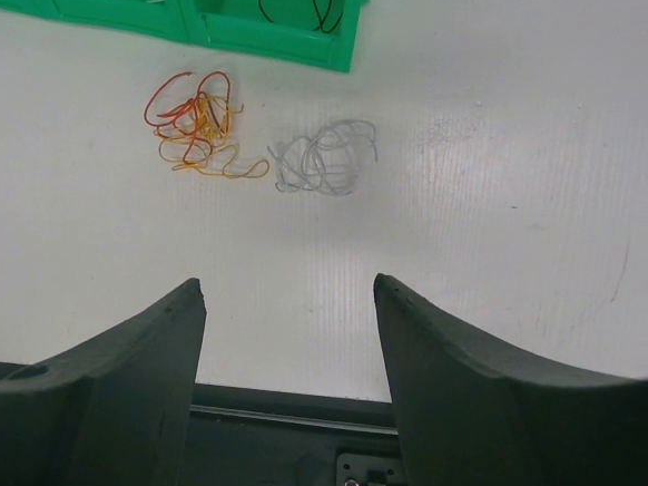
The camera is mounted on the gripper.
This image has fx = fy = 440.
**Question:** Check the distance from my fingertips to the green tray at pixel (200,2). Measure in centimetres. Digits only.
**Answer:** 23.6

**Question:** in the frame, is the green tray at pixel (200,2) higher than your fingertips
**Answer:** yes

